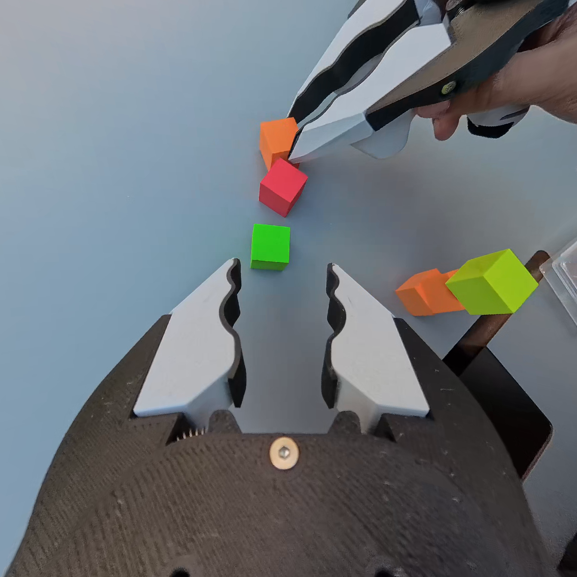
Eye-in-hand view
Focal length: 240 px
pixel (x=190, y=143) vs pixel (x=542, y=335) farther: pixel (x=542, y=335)
farthest of pixel (x=514, y=277) and pixel (x=26, y=84): pixel (x=26, y=84)
pixel (x=129, y=53) camera depth: 190 millimeters
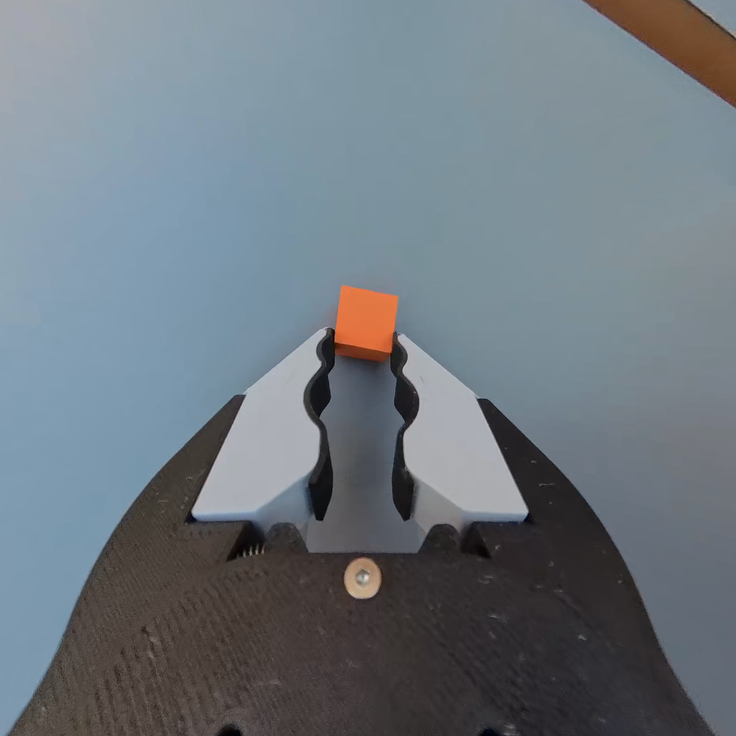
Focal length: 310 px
pixel (x=203, y=325) vs pixel (x=591, y=429) farther: pixel (x=591, y=429)
farthest of pixel (x=677, y=421) and pixel (x=575, y=9): pixel (x=575, y=9)
pixel (x=717, y=585) camera depth: 168 millimeters
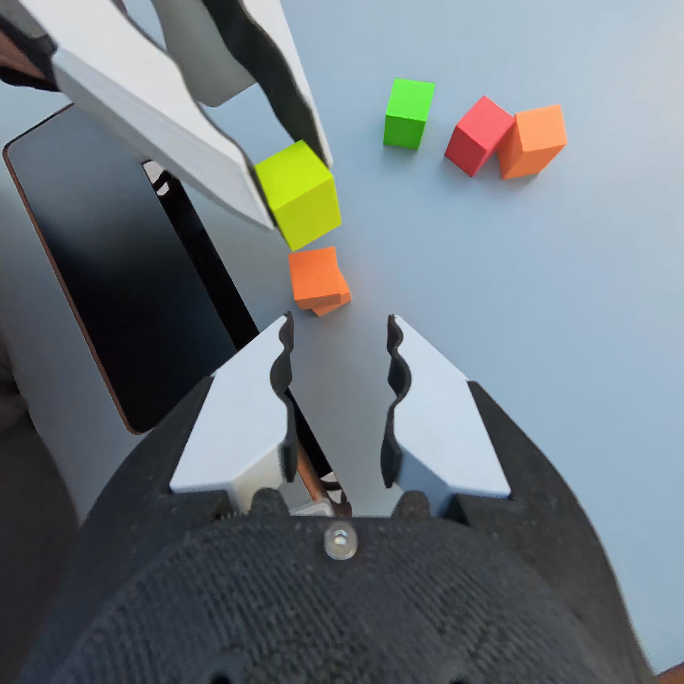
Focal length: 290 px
farthest of pixel (x=552, y=123) and pixel (x=613, y=14): pixel (x=613, y=14)
pixel (x=536, y=88) camera depth: 196 millimeters
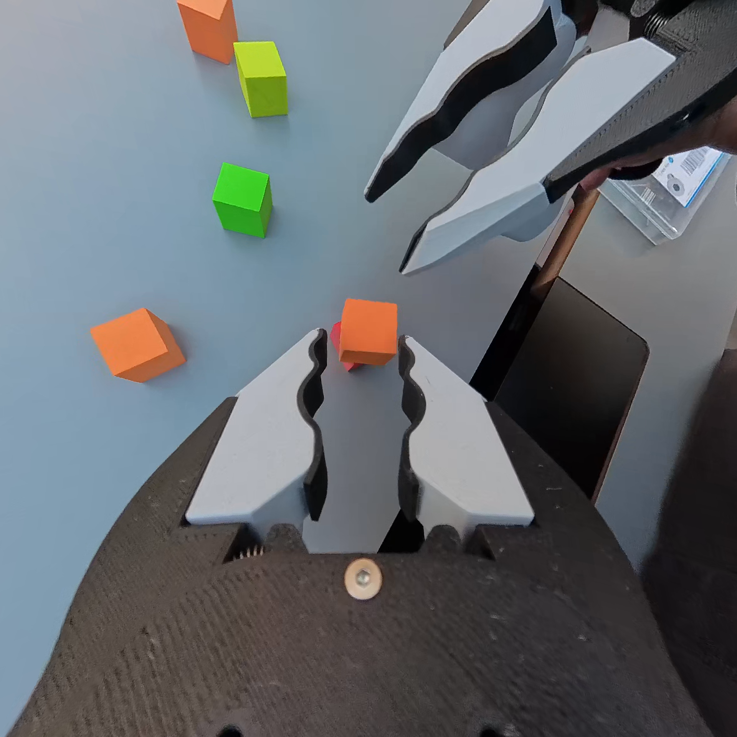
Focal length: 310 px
farthest of pixel (x=48, y=713) and pixel (x=667, y=123): pixel (x=667, y=123)
pixel (x=175, y=240) camera depth: 185 millimeters
